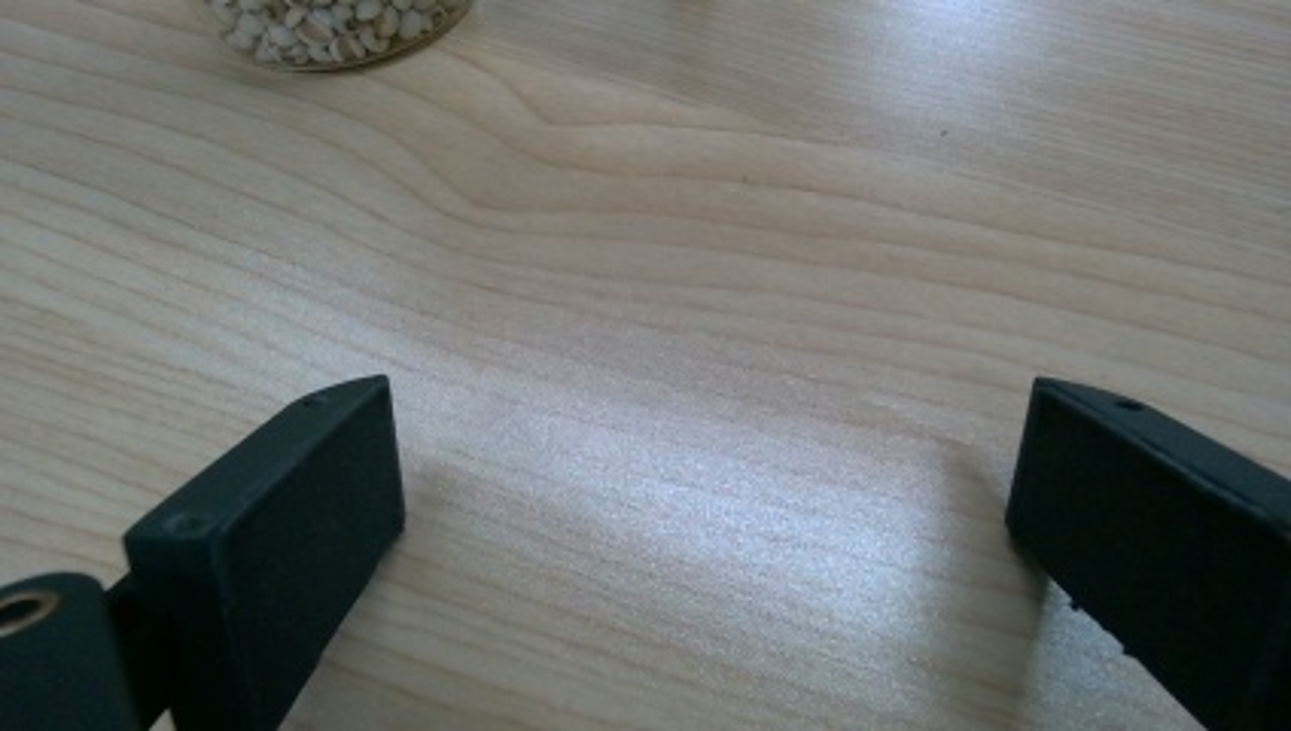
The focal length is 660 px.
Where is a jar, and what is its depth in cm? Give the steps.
Position in the image: (293, 35)
Edge pixels: (220, 35), (439, 35)
Size in the image = 439 − 220 = 219 px
Real size ≈ 4.5 cm
Depth = focal length × real size / size in the image = 660 × 4.5 / 219 = 13.6 cm
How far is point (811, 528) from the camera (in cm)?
9.8
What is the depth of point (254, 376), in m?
0.110
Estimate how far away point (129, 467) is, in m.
0.103
